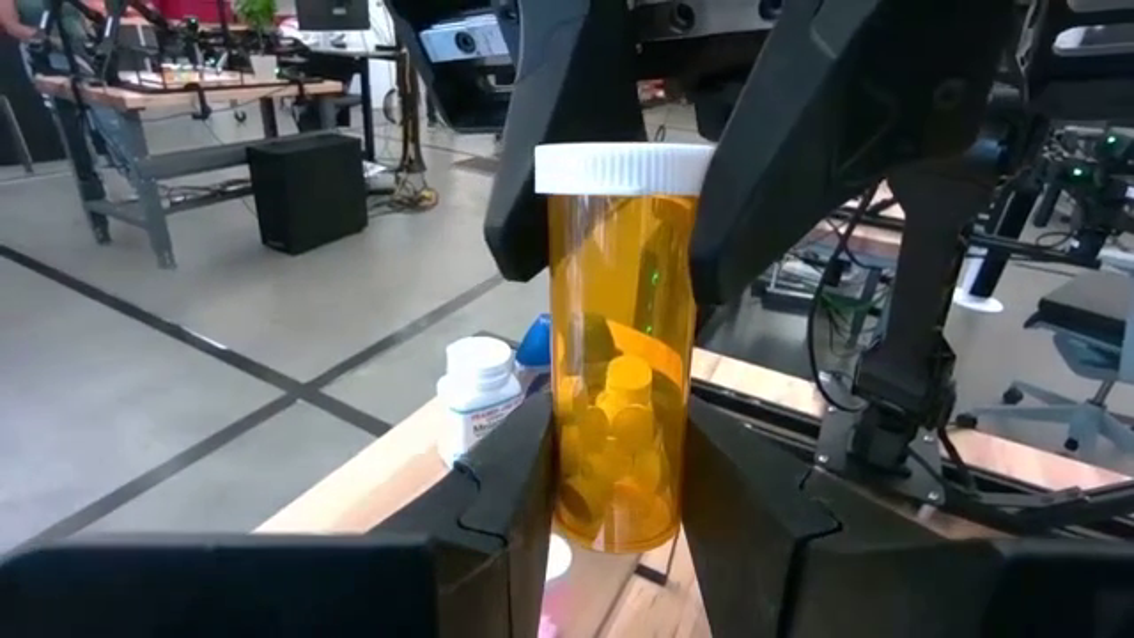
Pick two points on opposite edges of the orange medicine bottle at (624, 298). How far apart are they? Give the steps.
Actual span ~ 6.5 cm
Opposite edges: (624, 144), (624, 552)
Span in the image = 552 - 144 = 408 px
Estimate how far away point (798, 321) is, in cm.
269.5
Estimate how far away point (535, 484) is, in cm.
7.6
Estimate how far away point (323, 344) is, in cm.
237.7
